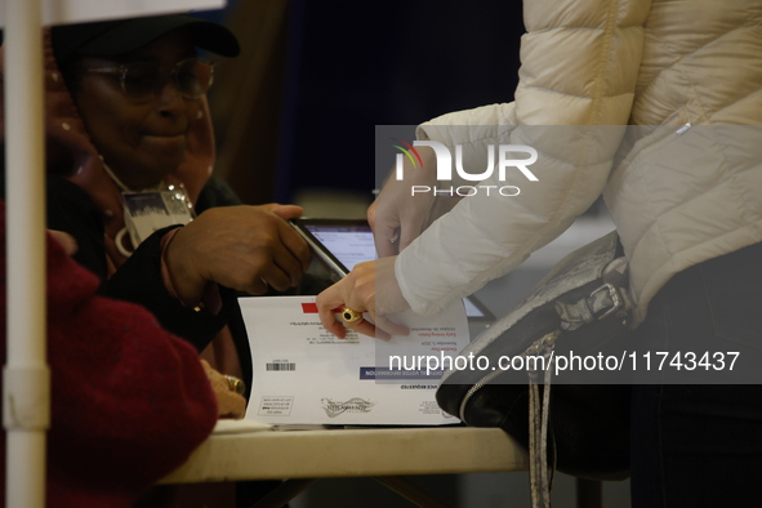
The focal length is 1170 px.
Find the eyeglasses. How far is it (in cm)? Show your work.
Pixel: (155, 78)
Endpoints: (81, 70), (212, 79)
Apparent span = sqrt((212 - 81)^2 + (79 - 70)^2) = 131 px
Physical span ≈ 18.1 cm
Depth = focal length * physical span / apparent span = 1170 * 18.1 / 131 = 161.7 cm
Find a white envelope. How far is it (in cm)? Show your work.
Pixel: (344, 366)
Endpoints: (254, 361), (440, 371)
Apparent span = sqrt((440 - 254)^2 + (371 - 361)^2) = 186 px
Physical span ≈ 18.4 cm
Depth = focal length * physical span / apparent span = 1170 * 18.4 / 186 = 115.7 cm
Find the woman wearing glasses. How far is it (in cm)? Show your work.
Pixel: (159, 181)
Endpoints: (89, 23), (246, 379)
Apparent span = sqrt((246 - 89)^2 + (379 - 23)^2) = 389 px
Physical span ≈ 52.3 cm
Depth = focal length * physical span / apparent span = 1170 * 52.3 / 389 = 157.3 cm
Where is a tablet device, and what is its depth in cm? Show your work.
Pixel: (360, 249)
Endpoints: (290, 221), (494, 319)
Apparent span = sqrt((494 - 290)^2 + (319 - 221)^2) = 226 px
Physical span ≈ 26.7 cm
Depth = focal length * physical span / apparent span = 1170 * 26.7 / 226 = 138.2 cm
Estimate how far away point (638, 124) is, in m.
1.015
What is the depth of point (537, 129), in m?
0.999
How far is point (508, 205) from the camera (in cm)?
101.9
